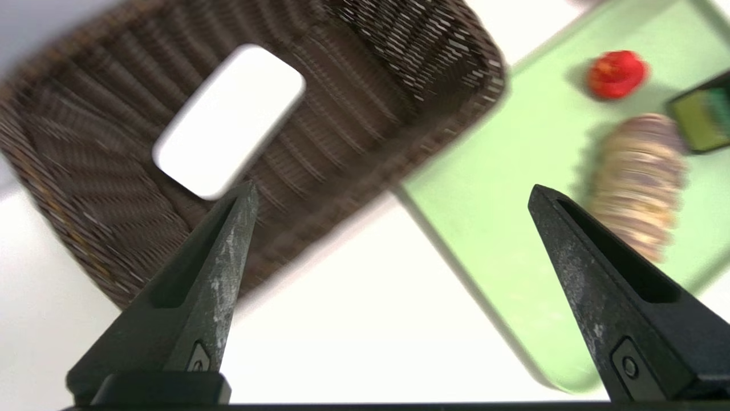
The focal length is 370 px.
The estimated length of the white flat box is 13cm.
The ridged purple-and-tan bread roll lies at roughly 31cm from the camera.
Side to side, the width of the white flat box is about 7cm.
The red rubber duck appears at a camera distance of 33cm.
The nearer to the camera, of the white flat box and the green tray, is the white flat box.
